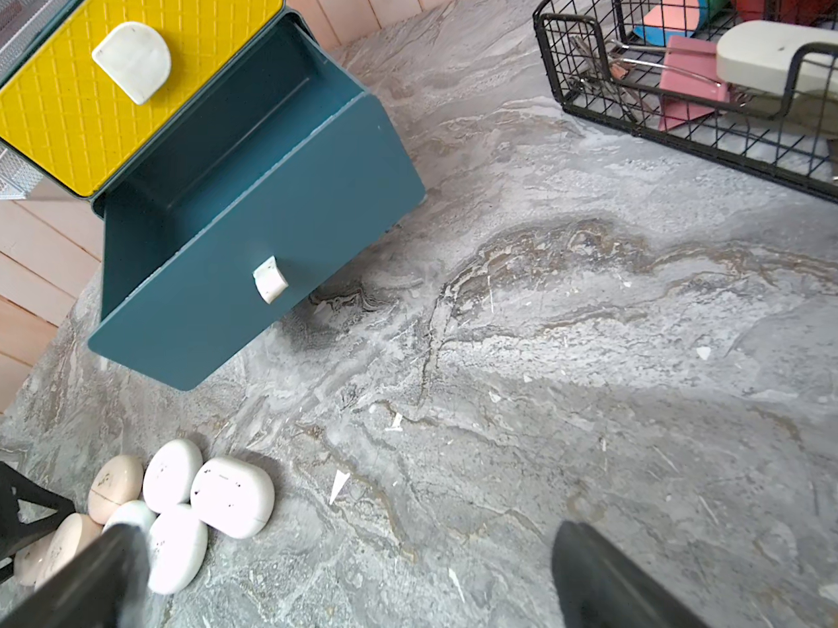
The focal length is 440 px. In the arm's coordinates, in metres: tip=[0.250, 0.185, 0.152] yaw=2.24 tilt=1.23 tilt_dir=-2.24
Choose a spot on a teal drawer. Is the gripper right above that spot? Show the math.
Teal drawer: at (283, 176)
Where the gripper would land: (535, 618)
Error right in the image ≈ -0.042 m
Error up in the image ≈ 0.149 m
Image right, in the arm's axes = (cos(yaw), sin(yaw)) = (cos(2.24), sin(2.24)) = (-0.620, 0.784)
Image up, in the arm's axes = (-sin(yaw), cos(yaw)) = (-0.784, -0.620)
Move = error right × image right + error up × image up = -0.042 × (-0.620, 0.784) + 0.149 × (-0.784, -0.620) = (-0.091, -0.125) m
Goal = tip + move = (0.250, 0.185) + (-0.091, -0.125) = (0.159, 0.060) m
Distance to move = √((-0.091)² + (-0.125)²) = 0.155 m
Lined up (within 0.02 m)? 0.155 ≥ 0.02, so no
